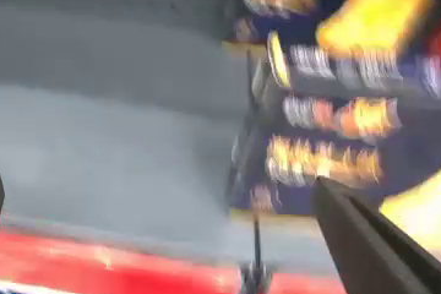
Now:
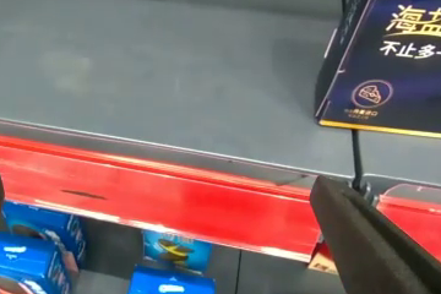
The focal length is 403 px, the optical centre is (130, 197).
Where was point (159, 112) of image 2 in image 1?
[100, 202]
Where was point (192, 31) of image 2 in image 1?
[129, 127]
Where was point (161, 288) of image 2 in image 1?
out of view
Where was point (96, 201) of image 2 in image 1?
[45, 279]
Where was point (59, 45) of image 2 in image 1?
[13, 138]
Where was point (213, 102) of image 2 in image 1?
[145, 193]
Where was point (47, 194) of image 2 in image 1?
[1, 273]
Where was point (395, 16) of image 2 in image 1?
[272, 144]
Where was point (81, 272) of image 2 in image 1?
out of view
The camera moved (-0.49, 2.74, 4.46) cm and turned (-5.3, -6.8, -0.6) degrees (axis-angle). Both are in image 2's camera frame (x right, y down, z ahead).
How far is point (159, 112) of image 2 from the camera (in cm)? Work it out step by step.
In image 1: (100, 202)
Lens distortion: small
Without the rotation = (100, 202) rotated by (5.3, 6.8, 0.6) degrees = (148, 165)
Parallax in y = 165 - 112 = 53 px
Pixels from centre = 165 - 197 = -32 px
Depth = (focal length * move down - pixels from centre * move ahead) / parallax = (403 * 2.74 - (-32) * 4.46) / 53 = (1104.22 - (-142.72)) / 53 = 1246.94 / 53 = 23.5 cm
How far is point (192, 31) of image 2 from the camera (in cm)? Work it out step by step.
In image 1: (129, 127)
Lens distortion: small
Without the rotation = (129, 127) rotated by (5.3, 6.8, 0.6) degrees = (179, 87)
Parallax in y = 87 - 31 = 56 px
Pixels from centre = 87 - 197 = -110 px
Depth = (focal length * move down - pixels from centre * move ahead) / parallax = (403 * 2.74 - (-110) * 4.46) / 56 = (1104.22 - (-490.6)) / 56 = 1594.82 / 56 = 28.5 cm
